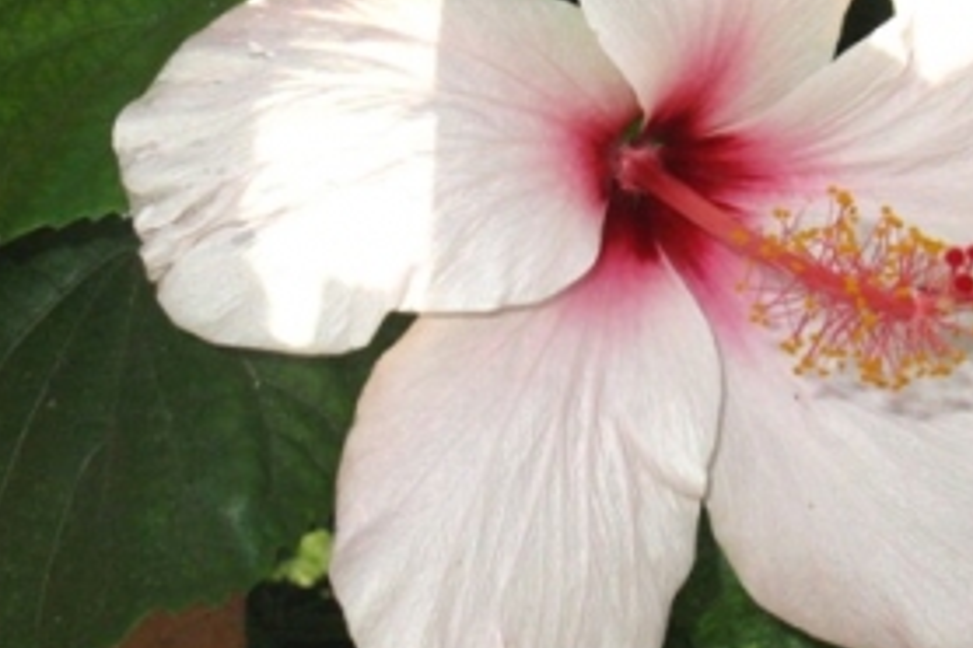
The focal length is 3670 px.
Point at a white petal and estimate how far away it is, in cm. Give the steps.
Pixel: (369, 152)
Edges: (131, 215), (624, 85)
Size in pixels = sqrt((624 - 131)^2 + (215 - 85)^2) = 510 px
Real size: about 8.4 cm
Depth = focal length * real size / size in pixels = 3670 * 8.4 / 510 = 60.4 cm
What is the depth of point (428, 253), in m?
0.61
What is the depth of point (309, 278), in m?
0.59
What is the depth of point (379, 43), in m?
0.61
